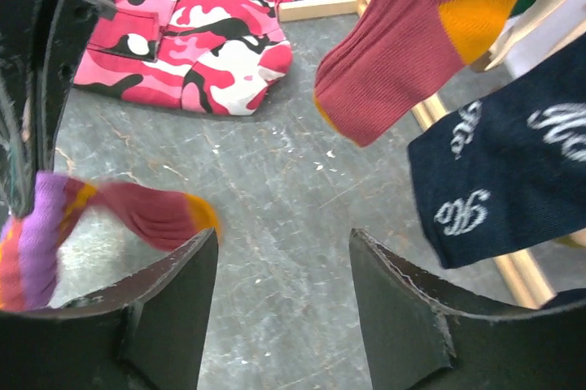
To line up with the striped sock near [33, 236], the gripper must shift left.
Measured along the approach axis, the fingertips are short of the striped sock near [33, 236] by 1.7 centimeters.
